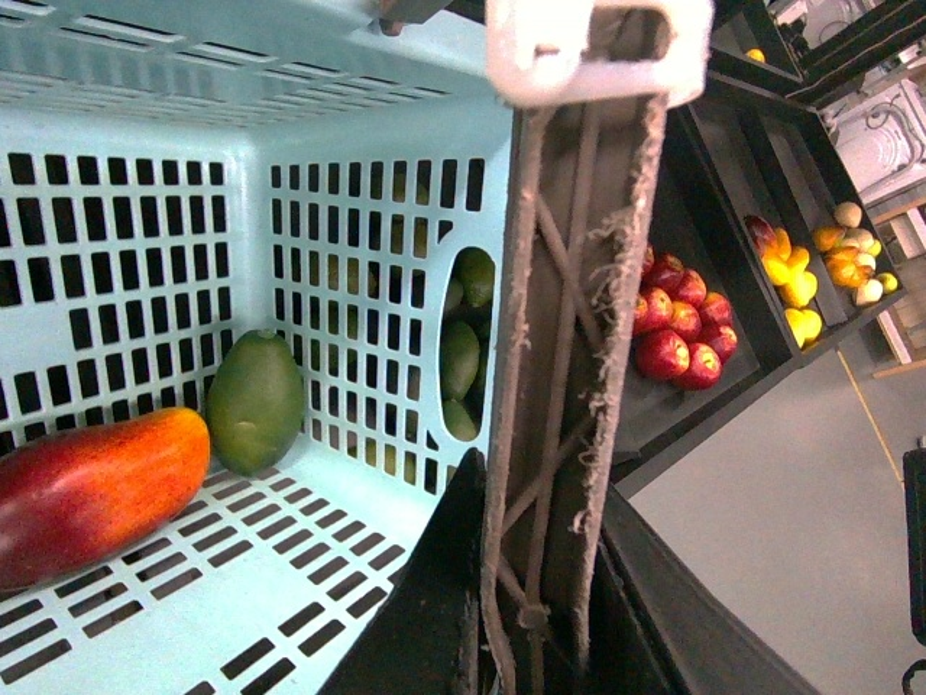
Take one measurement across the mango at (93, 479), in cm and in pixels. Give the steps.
True span ≈ 6.1 cm
Edges: (77, 429), (118, 552)
Span in the image = √((118 - 77)² + (552 - 429)²) = 130 px
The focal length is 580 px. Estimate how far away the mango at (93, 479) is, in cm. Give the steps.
Distance from the camera = focal length × true span / span in the image = 580 × 6.1 / 130 = 27.2 cm
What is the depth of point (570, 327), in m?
0.065
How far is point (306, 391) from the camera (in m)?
0.365
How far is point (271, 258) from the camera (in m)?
0.352
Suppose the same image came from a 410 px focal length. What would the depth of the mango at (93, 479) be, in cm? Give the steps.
Distance from the camera = focal length × true span / span in the image = 410 × 6.1 / 130 = 19.2 cm
